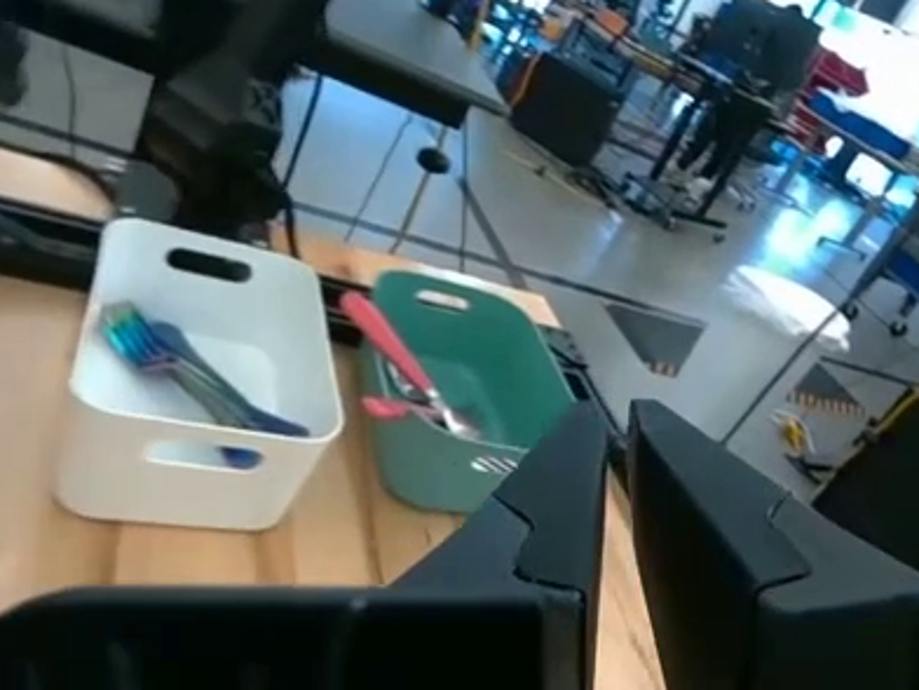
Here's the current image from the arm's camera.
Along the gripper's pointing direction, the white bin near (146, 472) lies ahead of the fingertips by 22.9 centimetres.
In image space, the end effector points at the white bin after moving down.
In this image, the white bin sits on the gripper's left.
